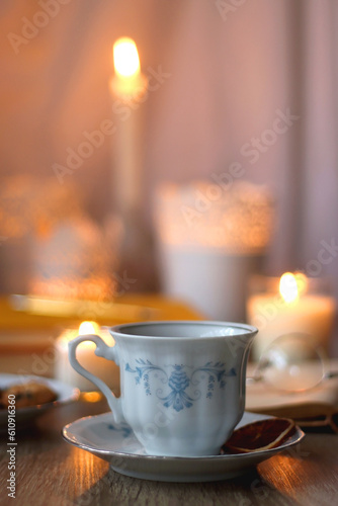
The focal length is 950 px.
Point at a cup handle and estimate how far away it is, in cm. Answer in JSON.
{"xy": [94, 378], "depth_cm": 59.9}
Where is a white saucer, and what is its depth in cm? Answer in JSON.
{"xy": [162, 467], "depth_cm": 54.0}
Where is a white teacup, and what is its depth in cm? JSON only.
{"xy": [176, 382], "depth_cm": 56.0}
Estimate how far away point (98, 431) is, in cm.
61.4
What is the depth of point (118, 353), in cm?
59.0
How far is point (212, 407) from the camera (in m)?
0.564
